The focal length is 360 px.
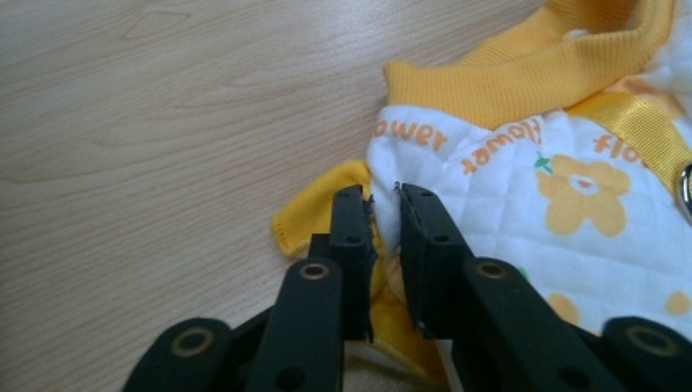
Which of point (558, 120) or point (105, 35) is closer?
point (558, 120)

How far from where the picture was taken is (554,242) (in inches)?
3.74

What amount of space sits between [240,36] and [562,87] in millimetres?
131

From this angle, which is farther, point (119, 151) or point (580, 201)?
point (119, 151)

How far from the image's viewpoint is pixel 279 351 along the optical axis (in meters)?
0.050

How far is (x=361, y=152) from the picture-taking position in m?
0.129

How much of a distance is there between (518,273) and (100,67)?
172 mm

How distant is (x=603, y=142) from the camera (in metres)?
0.112

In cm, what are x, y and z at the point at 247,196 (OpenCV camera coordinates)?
(-3.4, 0.0, 12.1)

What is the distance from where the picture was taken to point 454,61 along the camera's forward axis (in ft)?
0.495

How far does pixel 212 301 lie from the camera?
105 mm

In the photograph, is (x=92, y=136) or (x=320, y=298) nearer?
(x=320, y=298)

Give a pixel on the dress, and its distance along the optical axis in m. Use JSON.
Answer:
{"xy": [523, 178], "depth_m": 0.104}

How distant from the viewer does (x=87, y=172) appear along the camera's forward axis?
124 millimetres

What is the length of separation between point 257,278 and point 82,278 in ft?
0.175

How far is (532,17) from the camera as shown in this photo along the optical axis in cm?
15.3

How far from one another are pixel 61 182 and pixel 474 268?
137mm

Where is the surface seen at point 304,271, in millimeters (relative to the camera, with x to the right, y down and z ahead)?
(-8, 15, 68)
